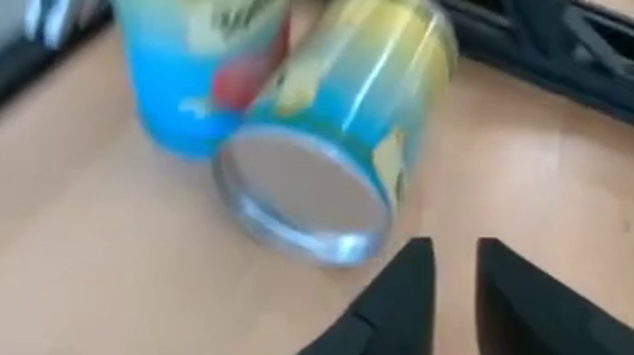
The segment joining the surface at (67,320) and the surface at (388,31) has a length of 15 cm.
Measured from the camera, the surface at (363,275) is 22 cm away.
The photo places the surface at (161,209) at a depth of 23 cm.
